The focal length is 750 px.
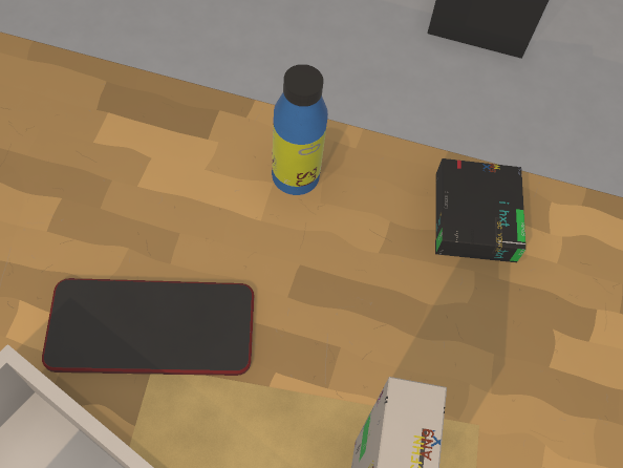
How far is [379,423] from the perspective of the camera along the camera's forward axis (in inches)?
16.87

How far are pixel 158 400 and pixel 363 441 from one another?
0.169 meters

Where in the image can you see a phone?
[149,327]

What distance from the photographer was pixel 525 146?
1778mm

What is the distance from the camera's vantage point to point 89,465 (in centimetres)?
55.0

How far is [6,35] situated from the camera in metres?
0.732

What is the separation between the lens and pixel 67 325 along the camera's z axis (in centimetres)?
59.3

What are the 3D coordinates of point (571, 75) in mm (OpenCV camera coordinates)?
(668, -409, 1892)

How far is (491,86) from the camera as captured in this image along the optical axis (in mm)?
1856

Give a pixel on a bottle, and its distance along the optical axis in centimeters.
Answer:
(299,131), 58.6 centimeters

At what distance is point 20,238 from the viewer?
2.080 ft

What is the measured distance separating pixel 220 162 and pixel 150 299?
14.7cm

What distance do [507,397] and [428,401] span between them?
8.09 inches

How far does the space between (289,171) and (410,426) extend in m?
0.288

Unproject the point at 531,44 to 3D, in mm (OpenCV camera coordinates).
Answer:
(575, -496, 1931)

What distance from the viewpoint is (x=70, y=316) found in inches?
23.50
